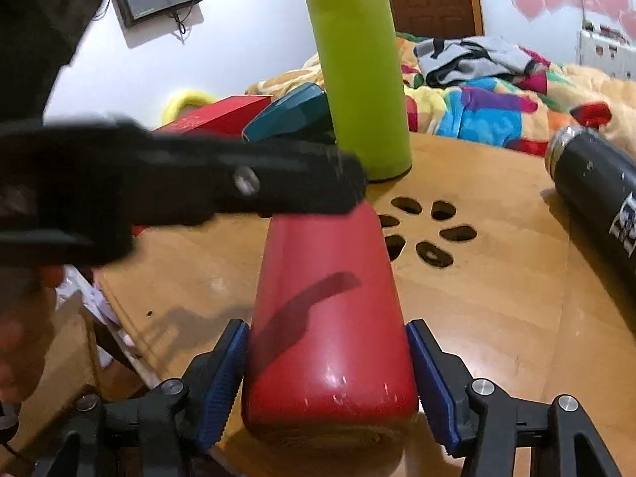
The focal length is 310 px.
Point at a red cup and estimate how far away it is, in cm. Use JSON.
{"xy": [329, 377], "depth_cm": 7.8}
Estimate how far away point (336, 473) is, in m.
0.105
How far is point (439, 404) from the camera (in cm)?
7.3
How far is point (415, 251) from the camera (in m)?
0.190
